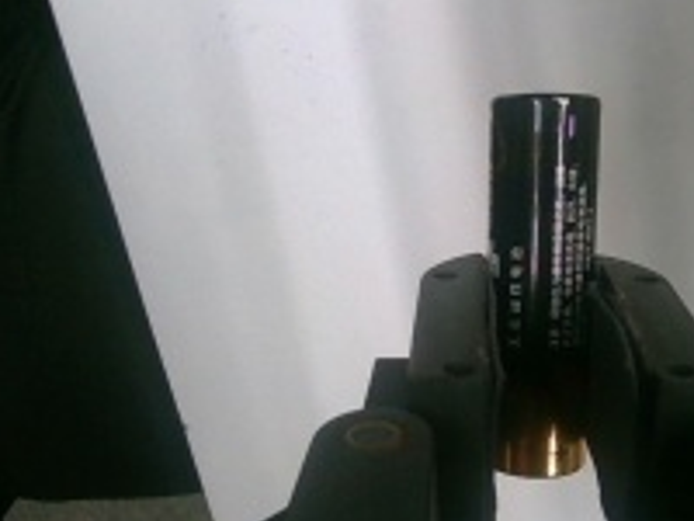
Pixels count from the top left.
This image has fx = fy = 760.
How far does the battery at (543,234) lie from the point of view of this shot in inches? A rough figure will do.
The depth is 4 inches.
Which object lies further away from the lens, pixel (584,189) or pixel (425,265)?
The farther one is pixel (425,265).
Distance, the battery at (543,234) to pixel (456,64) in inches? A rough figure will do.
I get 6 inches.
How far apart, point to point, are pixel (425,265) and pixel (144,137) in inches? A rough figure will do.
4 inches or so.
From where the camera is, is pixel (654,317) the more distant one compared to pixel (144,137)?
No
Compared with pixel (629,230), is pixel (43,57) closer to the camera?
No
